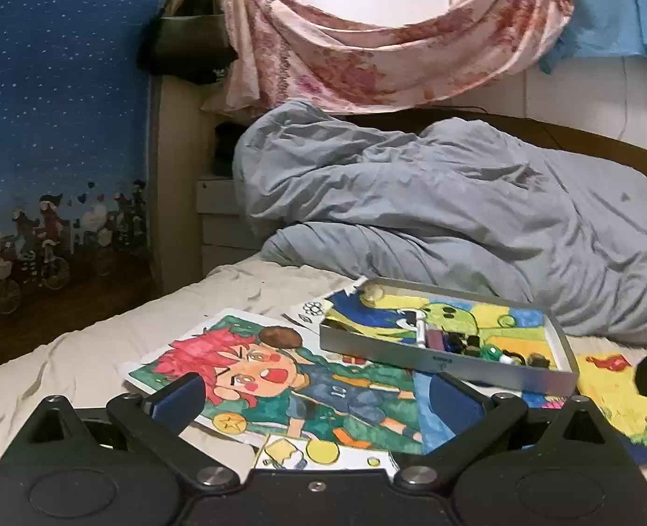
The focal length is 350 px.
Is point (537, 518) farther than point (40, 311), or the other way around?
point (40, 311)

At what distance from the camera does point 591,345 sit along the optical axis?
0.447m

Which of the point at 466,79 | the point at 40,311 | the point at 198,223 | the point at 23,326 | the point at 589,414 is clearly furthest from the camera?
the point at 198,223

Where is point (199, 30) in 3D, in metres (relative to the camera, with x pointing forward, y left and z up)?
(0.897, 0.396, 0.766)

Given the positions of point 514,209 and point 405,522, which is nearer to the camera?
point 405,522

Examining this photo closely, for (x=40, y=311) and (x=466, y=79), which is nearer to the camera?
(x=40, y=311)

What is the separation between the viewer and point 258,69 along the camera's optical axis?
1201 millimetres

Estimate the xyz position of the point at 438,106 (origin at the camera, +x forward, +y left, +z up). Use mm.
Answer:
(1230, -450, 626)

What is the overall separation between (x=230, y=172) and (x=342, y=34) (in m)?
0.692

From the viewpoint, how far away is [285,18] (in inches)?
44.73

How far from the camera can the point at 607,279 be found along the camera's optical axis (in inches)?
19.43

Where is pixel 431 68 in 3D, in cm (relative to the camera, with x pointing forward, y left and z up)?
(110.8, -39.7, 73.1)

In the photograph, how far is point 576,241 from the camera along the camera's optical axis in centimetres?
57.8

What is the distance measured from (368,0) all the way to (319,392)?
1.714m

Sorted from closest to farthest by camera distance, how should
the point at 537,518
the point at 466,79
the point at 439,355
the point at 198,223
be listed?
1. the point at 537,518
2. the point at 439,355
3. the point at 466,79
4. the point at 198,223

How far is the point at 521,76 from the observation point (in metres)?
1.153

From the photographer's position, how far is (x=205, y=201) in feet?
4.190

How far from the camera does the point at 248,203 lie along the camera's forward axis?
90.8 cm

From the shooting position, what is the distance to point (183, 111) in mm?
1142

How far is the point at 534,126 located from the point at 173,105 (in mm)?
1392

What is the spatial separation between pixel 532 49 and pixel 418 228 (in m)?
1.035

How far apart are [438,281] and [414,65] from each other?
0.907m

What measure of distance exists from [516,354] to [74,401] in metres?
0.557
